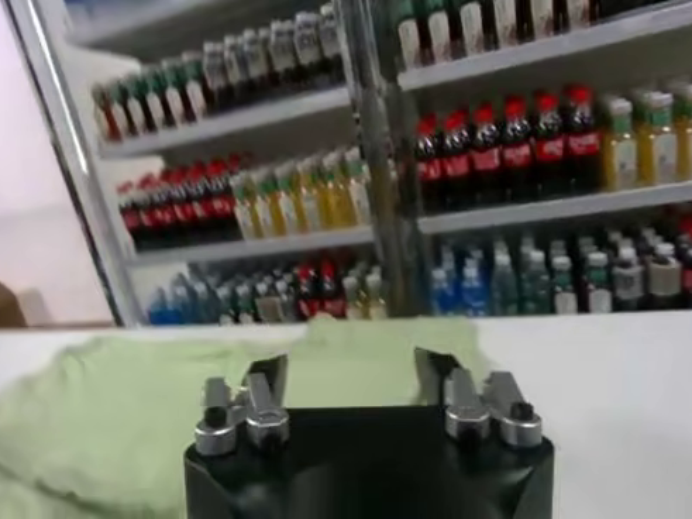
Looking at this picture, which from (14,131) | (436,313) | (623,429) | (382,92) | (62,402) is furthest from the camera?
(14,131)

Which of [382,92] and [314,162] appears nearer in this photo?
[382,92]

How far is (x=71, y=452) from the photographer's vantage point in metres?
0.40

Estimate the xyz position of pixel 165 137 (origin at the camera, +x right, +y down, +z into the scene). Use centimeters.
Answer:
(-52.7, -35.5, 135.9)

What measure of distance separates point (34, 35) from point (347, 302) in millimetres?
1903

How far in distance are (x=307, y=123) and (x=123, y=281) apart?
4.639ft

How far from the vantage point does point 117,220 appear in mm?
2242

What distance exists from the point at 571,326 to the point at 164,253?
4.254 ft

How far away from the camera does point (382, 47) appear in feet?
3.51

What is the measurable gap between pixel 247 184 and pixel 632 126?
3.207 ft

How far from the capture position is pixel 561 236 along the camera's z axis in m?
1.28

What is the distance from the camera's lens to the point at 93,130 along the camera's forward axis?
213.8 cm

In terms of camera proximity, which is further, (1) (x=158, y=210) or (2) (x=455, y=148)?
(1) (x=158, y=210)

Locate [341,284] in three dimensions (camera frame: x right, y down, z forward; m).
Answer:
(-0.012, 0.071, 1.344)

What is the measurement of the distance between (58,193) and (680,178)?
8.317 ft

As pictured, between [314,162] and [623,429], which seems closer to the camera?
[623,429]

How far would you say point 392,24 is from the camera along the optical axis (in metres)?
1.11

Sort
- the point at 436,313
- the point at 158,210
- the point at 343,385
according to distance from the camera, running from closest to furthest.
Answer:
the point at 343,385
the point at 436,313
the point at 158,210

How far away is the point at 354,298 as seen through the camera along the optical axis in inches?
52.08

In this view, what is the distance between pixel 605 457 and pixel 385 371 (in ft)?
0.62

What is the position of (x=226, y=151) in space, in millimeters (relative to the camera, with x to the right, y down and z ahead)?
(-414, -372, 1612)

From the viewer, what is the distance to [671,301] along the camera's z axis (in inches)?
41.59

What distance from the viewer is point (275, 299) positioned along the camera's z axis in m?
1.40
